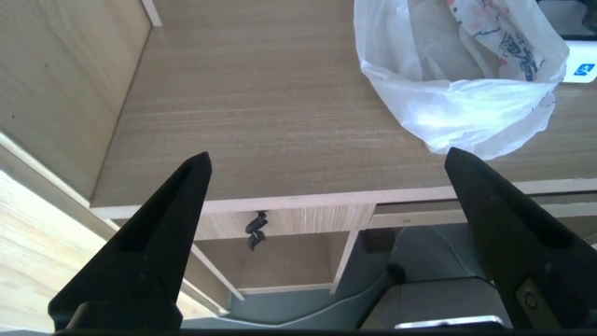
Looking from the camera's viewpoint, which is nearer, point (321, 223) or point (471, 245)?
point (321, 223)

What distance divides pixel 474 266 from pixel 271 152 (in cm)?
84.1

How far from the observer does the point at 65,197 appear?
279 millimetres

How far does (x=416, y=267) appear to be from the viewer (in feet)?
2.950

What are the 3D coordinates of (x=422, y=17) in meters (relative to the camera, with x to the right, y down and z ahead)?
(0.183, -0.229, 0.442)

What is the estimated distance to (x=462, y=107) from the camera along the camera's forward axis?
278 millimetres

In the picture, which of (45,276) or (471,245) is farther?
(471,245)

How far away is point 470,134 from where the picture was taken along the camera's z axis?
294 mm

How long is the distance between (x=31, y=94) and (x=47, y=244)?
0.172 meters

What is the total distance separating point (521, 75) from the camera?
0.337m

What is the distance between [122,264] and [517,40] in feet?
1.415

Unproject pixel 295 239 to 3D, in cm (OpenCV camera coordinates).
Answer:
(-0.1, 17.4, 84.9)

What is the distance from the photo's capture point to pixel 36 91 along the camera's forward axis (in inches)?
9.74

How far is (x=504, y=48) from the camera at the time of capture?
14.26 inches

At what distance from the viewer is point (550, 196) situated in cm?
40.0

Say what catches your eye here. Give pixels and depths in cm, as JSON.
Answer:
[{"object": "bag", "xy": [466, 64], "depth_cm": 39.7}]

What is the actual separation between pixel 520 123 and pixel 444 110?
0.086 metres
